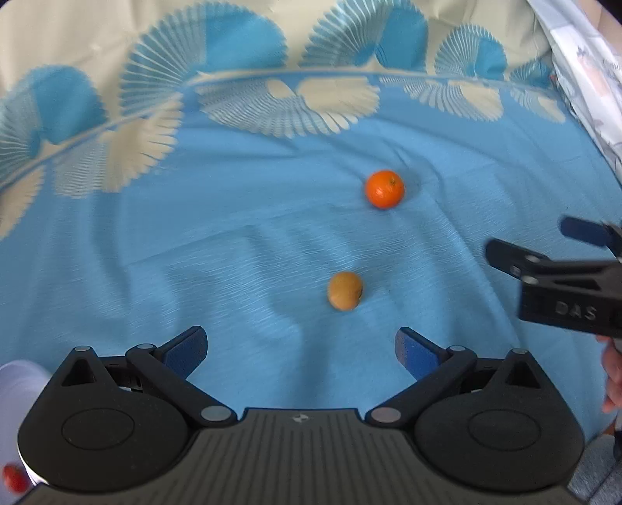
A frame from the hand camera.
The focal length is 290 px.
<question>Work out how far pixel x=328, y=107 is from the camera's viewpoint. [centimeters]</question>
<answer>34.9</answer>
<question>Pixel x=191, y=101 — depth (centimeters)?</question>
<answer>32.8</answer>
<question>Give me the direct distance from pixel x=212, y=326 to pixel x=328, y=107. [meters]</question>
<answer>0.309</answer>
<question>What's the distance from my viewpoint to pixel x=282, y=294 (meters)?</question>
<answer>0.216</answer>
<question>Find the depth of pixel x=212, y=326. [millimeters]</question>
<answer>204</answer>
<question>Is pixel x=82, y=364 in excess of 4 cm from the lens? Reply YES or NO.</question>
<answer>YES</answer>
